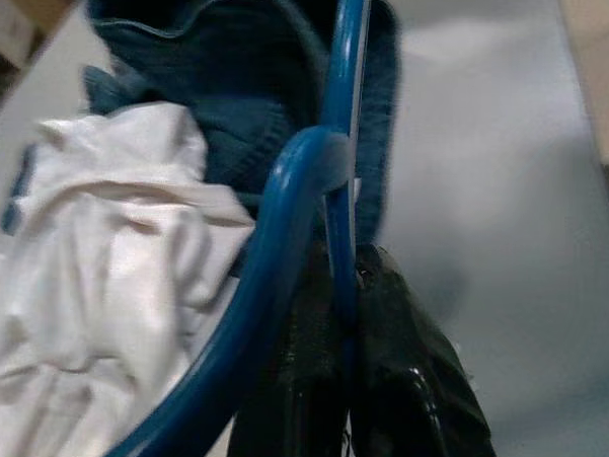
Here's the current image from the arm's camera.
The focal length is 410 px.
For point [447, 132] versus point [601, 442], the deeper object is point [447, 132].
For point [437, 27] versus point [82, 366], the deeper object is point [437, 27].
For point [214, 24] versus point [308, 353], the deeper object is point [214, 24].
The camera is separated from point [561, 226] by 7.2 in.
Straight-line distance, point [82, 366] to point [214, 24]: 7.6 in.
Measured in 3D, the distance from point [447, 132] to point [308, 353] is 7.9 in.
